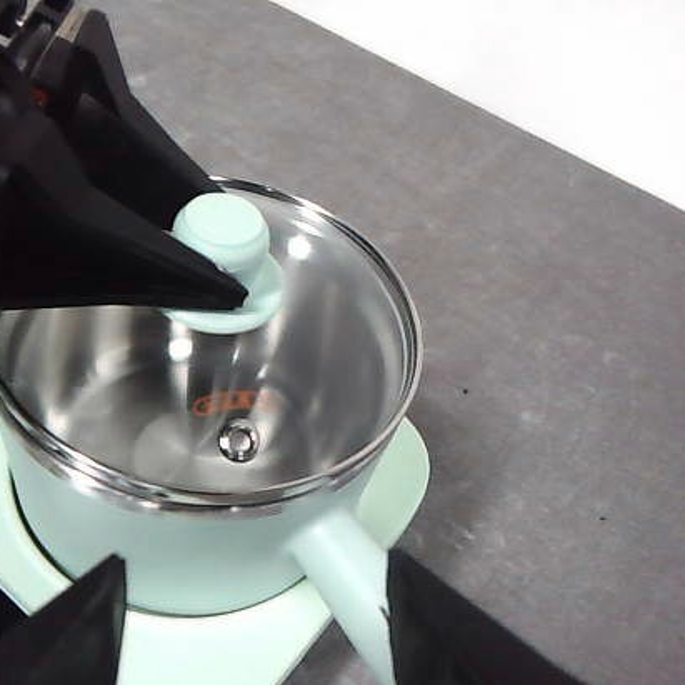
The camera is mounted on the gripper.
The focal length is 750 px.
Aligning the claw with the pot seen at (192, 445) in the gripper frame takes 3cm to the left and 7cm down.
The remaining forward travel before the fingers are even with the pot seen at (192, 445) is 21cm.
